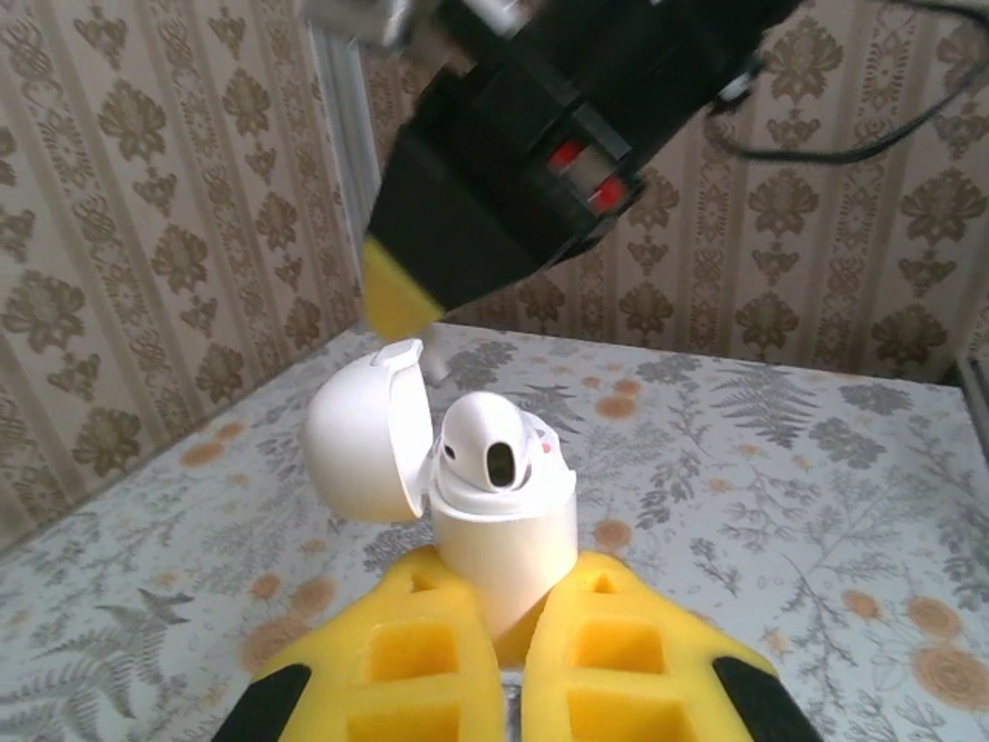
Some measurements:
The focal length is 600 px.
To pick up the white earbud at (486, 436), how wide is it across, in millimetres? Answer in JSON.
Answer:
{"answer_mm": 12}
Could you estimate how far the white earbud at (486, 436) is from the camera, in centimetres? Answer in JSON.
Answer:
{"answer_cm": 8}
